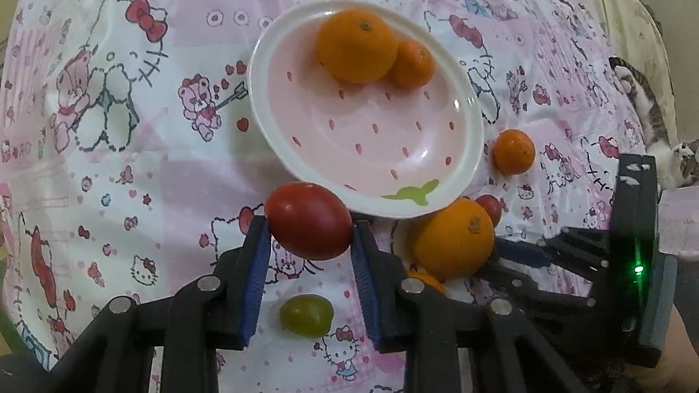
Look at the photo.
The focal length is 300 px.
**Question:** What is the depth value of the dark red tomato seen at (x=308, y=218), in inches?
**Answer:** Somewhere near 4.5 in.

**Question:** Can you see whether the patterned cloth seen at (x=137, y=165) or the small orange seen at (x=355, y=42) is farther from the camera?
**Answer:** The small orange is deeper.

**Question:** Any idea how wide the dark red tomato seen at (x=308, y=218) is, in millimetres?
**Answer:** I'd say 37 mm.

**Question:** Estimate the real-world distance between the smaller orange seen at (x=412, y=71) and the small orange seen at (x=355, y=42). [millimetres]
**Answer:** I get 61 mm.

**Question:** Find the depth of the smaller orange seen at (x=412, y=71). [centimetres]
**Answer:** The camera is 23.4 cm from the smaller orange seen at (x=412, y=71).

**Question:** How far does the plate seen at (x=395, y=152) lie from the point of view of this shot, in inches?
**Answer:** I'd estimate 9.1 in.

